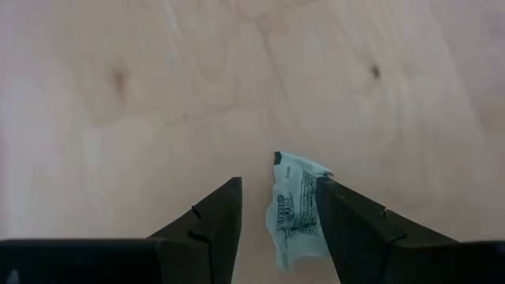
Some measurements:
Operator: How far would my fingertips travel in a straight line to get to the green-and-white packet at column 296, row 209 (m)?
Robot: 0.015
